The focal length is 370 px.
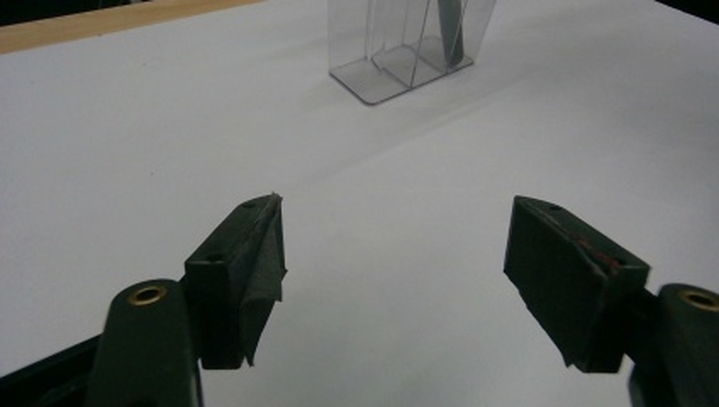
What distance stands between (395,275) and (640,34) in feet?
1.397

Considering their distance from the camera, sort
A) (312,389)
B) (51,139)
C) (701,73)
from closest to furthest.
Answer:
(312,389) < (51,139) < (701,73)

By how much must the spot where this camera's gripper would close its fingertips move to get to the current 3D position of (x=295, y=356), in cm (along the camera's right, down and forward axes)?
(-3.8, 6.1, 5.1)

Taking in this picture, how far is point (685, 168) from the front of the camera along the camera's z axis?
0.268 meters

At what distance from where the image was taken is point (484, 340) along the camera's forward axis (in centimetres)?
17.6

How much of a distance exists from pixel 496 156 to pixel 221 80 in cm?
21.8

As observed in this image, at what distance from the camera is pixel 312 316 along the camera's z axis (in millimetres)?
177

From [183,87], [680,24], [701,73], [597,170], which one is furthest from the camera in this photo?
[680,24]

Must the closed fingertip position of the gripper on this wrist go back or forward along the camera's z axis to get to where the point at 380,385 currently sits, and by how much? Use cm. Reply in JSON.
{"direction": "forward", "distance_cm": 4.6}

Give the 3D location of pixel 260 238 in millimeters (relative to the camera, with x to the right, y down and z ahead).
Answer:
(-23, 8, 84)

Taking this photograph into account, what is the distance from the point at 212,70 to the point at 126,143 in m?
0.097

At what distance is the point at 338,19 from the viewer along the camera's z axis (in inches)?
10.30

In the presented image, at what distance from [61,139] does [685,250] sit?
1.300 feet

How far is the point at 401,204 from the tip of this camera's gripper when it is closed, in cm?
11.2

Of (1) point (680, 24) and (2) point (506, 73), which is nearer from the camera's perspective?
(2) point (506, 73)

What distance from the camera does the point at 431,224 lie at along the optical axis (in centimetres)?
21.7

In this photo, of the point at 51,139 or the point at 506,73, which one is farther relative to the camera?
the point at 506,73

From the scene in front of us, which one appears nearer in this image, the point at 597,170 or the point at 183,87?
the point at 597,170

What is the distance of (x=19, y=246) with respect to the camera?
18.6 cm

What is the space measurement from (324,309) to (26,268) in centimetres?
14.8

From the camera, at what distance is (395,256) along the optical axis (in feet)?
0.660

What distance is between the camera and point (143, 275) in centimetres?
18.2

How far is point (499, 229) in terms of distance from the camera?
0.219 meters

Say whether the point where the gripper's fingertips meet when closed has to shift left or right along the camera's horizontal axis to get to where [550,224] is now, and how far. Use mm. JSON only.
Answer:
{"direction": "right", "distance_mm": 33}

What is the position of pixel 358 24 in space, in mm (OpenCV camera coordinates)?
(-1, -121, 248)

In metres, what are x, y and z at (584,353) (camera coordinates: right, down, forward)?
(0.043, 0.029, 0.071)

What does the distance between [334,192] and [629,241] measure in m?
0.181
